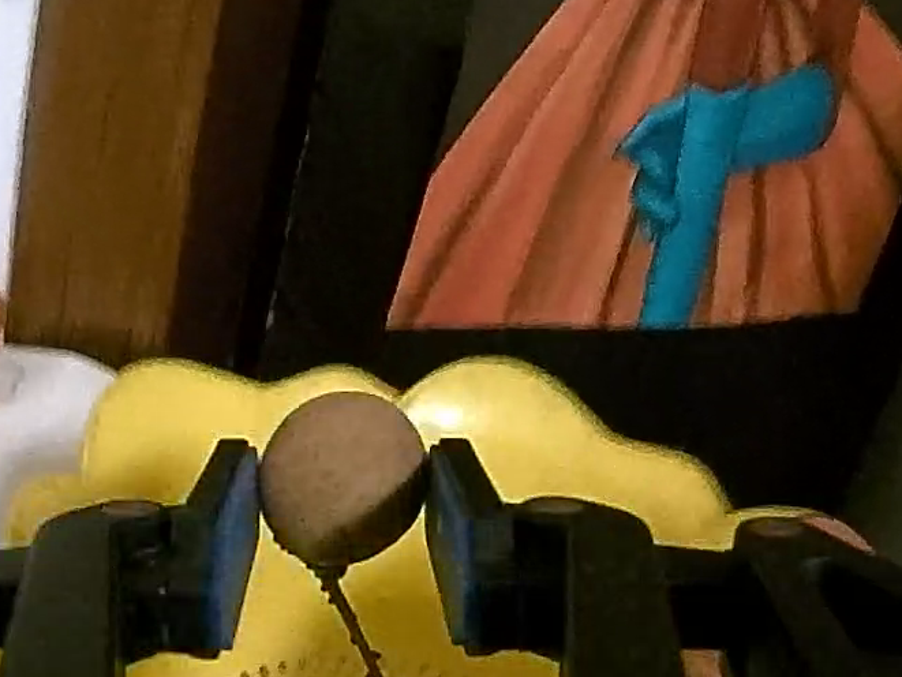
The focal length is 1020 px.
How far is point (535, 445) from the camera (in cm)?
28.4
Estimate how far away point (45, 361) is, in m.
0.438
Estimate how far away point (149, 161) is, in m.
0.427
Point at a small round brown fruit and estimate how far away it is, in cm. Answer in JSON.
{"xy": [340, 482], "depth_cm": 13.4}
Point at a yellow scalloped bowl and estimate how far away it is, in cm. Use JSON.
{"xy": [511, 421], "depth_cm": 28.7}
